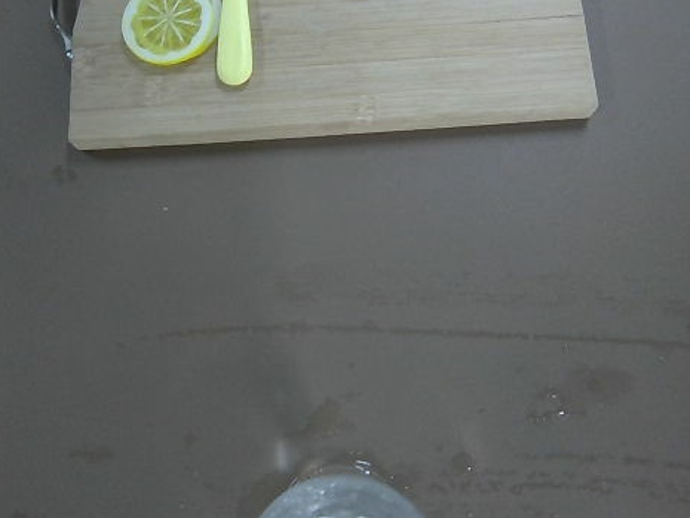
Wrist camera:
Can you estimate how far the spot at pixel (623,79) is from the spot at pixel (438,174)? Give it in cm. 13.7
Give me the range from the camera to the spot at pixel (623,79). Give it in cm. 44.4
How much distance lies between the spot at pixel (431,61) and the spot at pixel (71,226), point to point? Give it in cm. 24.8
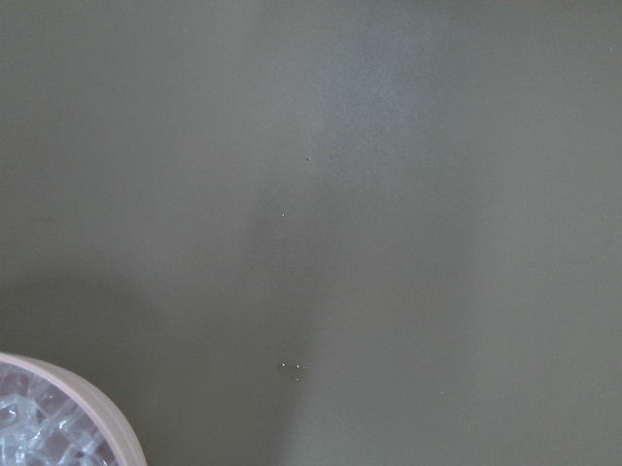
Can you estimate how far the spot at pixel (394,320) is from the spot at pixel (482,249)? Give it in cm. 8.8
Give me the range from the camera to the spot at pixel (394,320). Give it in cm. 33.6
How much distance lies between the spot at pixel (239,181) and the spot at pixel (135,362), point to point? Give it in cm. 15.5
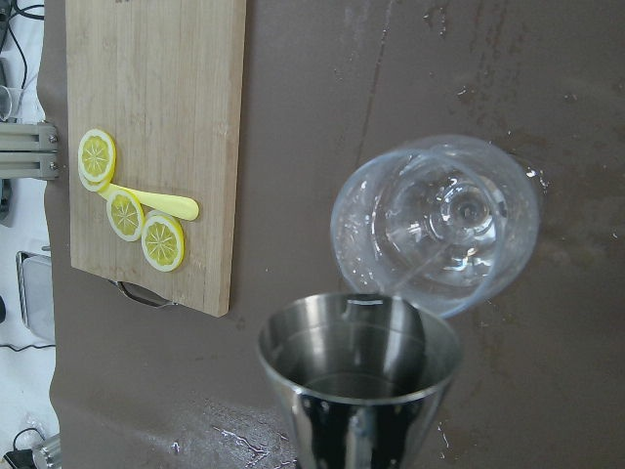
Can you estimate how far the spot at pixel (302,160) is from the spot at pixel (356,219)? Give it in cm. 22.7
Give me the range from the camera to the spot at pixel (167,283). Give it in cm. 48.4
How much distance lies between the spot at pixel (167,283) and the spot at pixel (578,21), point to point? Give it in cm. 42.3
